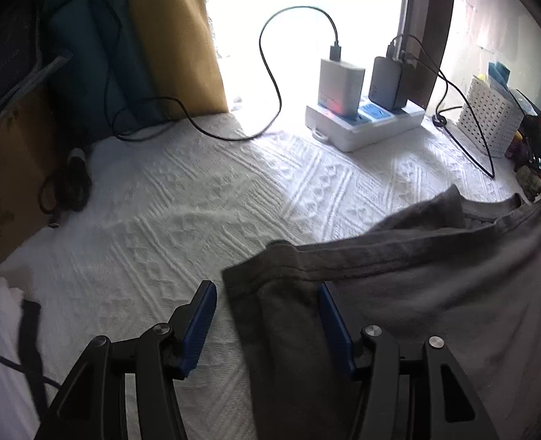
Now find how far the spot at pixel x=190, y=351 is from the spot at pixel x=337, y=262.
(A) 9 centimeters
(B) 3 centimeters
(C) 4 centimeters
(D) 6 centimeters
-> (A)
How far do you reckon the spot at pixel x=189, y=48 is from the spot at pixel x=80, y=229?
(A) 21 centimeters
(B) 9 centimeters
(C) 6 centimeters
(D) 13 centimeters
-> (A)
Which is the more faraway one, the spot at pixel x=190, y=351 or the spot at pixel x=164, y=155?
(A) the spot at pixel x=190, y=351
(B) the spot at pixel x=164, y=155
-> (B)
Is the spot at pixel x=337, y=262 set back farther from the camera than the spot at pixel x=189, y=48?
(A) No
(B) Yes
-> (A)
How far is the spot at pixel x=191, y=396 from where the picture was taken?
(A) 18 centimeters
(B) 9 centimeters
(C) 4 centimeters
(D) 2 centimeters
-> (B)
